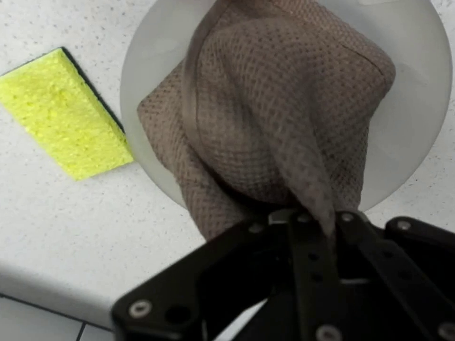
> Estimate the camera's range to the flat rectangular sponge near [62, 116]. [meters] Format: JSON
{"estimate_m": 0.297}
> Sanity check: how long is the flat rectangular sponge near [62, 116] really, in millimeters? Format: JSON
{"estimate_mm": 110}
